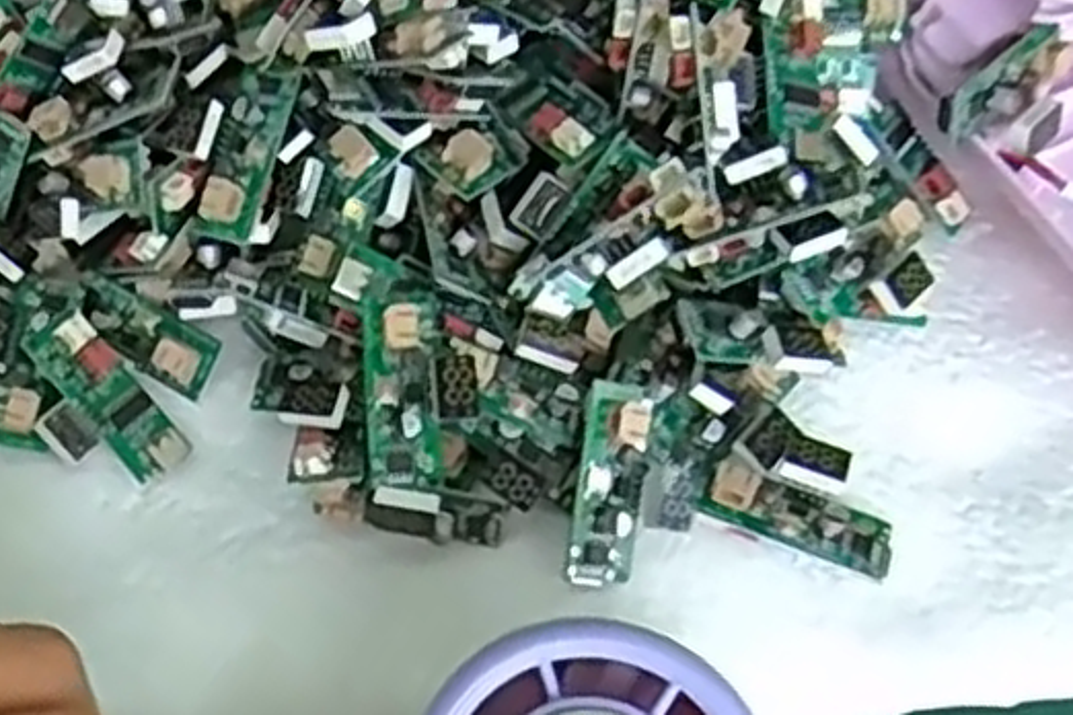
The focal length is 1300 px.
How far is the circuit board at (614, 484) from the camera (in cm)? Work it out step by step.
Endpoints: (625, 383), (597, 588)
Real size ≈ 4.0 cm
Size in pixels = sqrt((625 - 597)^2 + (588 - 383)^2) = 207 px
Depth = focal length * real size / size in pixels = 1300 * 4.0 / 207 = 25.1 cm
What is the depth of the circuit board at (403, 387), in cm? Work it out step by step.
Endpoints: (398, 283), (406, 488)
Real size ≈ 4.0 cm
Size in pixels = sqrt((406 - 398)^2 + (488 - 283)^2) = 205 px
Depth = focal length * real size / size in pixels = 1300 * 4.0 / 205 = 25.4 cm
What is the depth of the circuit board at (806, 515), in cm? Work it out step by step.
Endpoints: (708, 481), (891, 552)
Real size ≈ 3.9 cm
Size in pixels = sqrt((891 - 708)^2 + (552 - 481)^2) = 196 px
Depth = focal length * real size / size in pixels = 1300 * 3.9 / 196 = 25.9 cm
